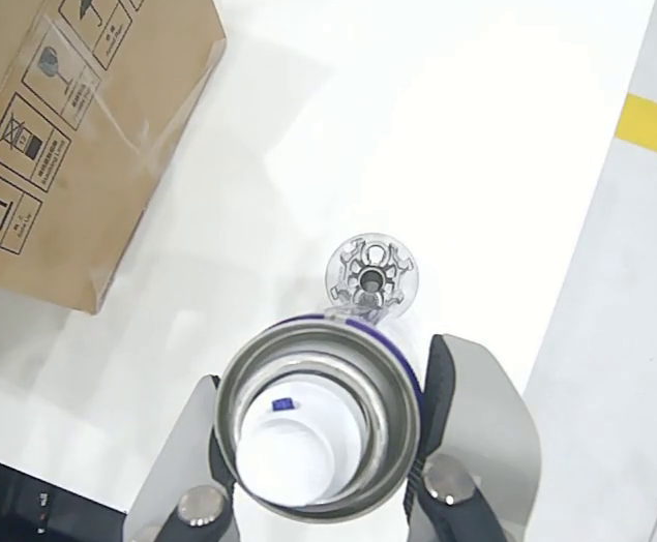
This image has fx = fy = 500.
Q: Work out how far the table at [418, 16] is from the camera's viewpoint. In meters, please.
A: Looks like 0.416 m.
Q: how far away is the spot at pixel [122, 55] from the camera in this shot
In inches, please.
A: About 12.2 in from the camera.
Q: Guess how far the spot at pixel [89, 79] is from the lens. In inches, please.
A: 11.5 in, roughly.
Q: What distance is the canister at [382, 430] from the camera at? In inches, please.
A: Looks like 3.6 in.
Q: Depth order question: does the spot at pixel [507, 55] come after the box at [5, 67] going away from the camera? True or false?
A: True
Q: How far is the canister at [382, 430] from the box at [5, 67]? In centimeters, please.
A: That's roughly 24.5 cm.
